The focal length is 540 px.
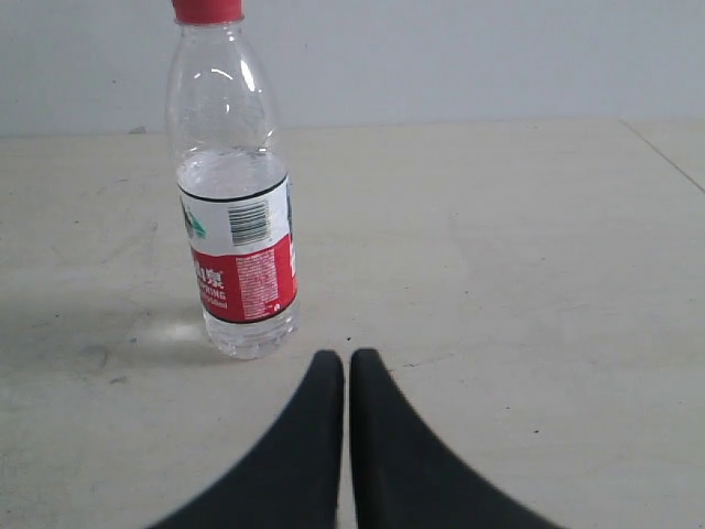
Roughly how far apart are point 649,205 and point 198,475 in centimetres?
44.4

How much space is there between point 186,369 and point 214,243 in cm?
9.9

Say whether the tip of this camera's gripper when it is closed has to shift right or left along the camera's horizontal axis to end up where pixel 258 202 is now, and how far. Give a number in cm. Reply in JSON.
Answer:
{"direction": "left", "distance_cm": 4.9}

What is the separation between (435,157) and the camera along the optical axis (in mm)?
596

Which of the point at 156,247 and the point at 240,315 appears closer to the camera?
the point at 240,315

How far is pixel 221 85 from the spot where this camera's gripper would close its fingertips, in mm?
192

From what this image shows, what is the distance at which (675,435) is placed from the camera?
30.3cm

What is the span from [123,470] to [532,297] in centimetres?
28.8

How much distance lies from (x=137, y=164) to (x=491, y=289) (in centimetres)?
40.0

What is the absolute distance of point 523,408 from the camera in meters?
0.320

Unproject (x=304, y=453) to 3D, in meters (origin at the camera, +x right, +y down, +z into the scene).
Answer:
(-0.006, 0.030, 0.076)

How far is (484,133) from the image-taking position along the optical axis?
64.3 cm

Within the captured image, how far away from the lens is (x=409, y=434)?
3.21 inches

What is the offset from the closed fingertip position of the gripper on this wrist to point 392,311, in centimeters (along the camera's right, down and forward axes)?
(3.1, 1.9, 27.0)

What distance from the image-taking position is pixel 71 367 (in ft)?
1.158

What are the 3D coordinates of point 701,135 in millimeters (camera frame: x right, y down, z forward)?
(403, -122, 630)

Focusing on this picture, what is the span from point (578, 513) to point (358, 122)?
49.5 centimetres

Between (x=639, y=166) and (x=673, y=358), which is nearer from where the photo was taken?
(x=673, y=358)

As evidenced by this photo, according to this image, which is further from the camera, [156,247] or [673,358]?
[156,247]

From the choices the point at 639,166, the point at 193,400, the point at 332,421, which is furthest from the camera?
the point at 639,166

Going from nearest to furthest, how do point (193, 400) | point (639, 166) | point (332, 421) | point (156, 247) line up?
point (332, 421)
point (193, 400)
point (156, 247)
point (639, 166)

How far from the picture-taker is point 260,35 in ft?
1.956

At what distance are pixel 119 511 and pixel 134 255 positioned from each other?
0.227 metres

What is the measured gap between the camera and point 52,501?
0.916 ft

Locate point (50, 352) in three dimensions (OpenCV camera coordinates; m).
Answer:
(-0.200, 0.074, 0.365)

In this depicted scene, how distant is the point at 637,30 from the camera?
0.614 meters

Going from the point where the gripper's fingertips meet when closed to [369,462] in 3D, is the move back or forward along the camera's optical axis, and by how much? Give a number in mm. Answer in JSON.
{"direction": "back", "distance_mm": 45}
